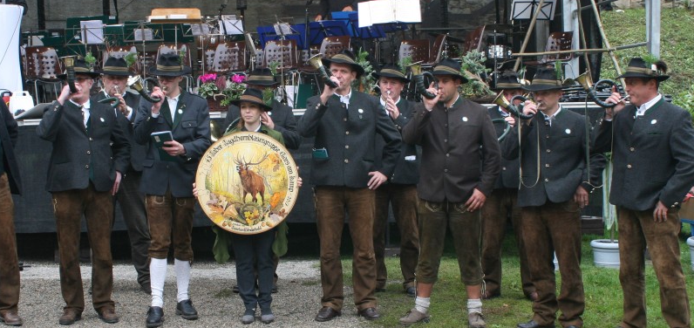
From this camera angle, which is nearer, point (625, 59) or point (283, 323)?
point (283, 323)

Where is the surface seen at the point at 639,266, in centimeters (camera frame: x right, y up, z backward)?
(201, -70, -665)

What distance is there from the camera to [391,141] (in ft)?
25.1

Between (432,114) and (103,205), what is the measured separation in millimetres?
2631

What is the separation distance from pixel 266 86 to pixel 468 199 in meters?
2.00

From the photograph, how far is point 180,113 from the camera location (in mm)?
7404

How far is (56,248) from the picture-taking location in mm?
10749

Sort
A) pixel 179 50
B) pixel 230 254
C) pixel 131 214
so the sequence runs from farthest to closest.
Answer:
pixel 179 50
pixel 230 254
pixel 131 214

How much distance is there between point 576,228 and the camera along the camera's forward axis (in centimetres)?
697

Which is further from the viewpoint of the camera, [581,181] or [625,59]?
[625,59]

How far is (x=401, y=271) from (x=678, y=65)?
11170 millimetres

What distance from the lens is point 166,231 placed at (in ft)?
24.0

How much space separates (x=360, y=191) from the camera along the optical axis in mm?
7518

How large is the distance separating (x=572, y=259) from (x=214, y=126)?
2.91 metres

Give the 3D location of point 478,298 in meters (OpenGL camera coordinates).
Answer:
(0.97, -0.99, -7.10)

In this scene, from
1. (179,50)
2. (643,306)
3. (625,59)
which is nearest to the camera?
(643,306)

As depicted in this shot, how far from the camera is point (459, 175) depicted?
7.08 metres

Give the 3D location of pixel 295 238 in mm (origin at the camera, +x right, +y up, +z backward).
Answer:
(-655, -941, -12085)

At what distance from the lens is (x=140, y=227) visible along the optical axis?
8698 millimetres

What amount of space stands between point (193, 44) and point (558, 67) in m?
6.94

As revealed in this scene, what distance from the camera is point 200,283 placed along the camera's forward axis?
358 inches

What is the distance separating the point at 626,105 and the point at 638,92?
20 cm

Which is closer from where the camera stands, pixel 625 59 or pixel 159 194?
pixel 159 194
